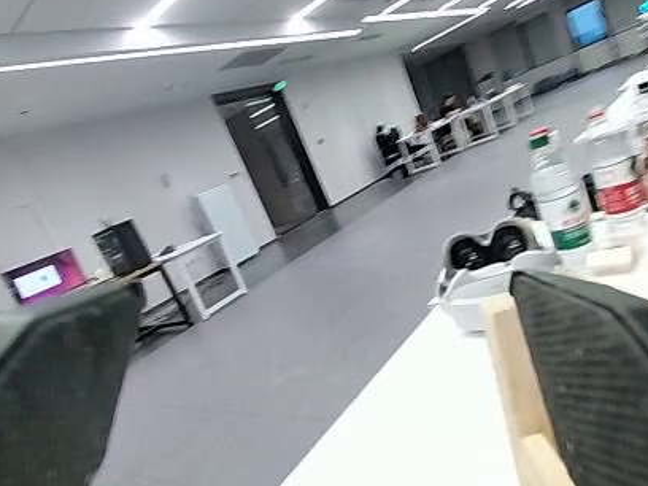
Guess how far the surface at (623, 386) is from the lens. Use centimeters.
About 6.9 cm from the camera.
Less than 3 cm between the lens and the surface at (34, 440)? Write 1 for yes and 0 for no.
0
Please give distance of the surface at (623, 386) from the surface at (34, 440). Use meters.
Straight line: 0.080 m.
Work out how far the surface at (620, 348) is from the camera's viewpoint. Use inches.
2.7 in from the camera.
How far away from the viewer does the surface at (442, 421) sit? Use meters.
0.585 m, roughly.
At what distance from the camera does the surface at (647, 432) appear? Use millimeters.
65 mm, roughly.
